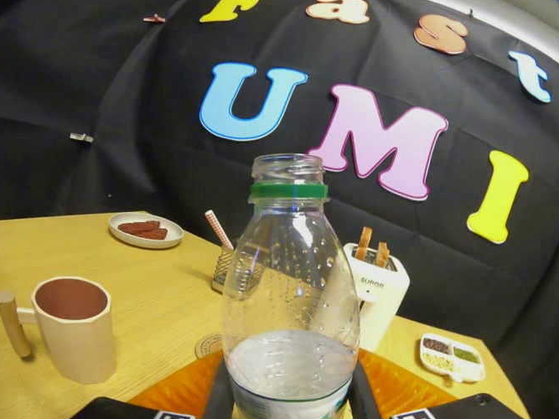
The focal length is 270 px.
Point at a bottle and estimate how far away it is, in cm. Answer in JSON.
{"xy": [291, 307], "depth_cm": 9.5}
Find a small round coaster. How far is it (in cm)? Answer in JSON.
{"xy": [209, 344], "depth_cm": 31.4}
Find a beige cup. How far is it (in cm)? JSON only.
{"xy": [71, 300], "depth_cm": 22.5}
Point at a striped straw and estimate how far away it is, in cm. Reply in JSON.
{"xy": [220, 233], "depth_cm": 45.8}
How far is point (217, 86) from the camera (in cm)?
73.8
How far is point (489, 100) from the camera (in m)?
0.561
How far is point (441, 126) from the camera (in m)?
0.612
